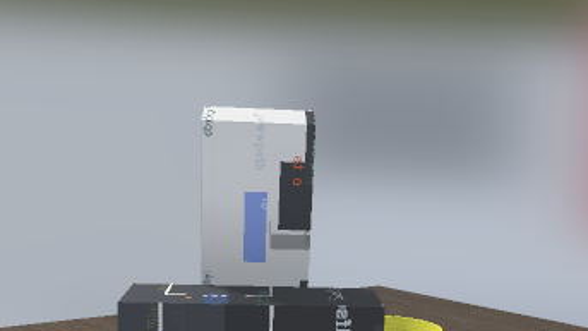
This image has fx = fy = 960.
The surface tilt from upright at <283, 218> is 15 degrees.
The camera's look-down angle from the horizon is 2 degrees.
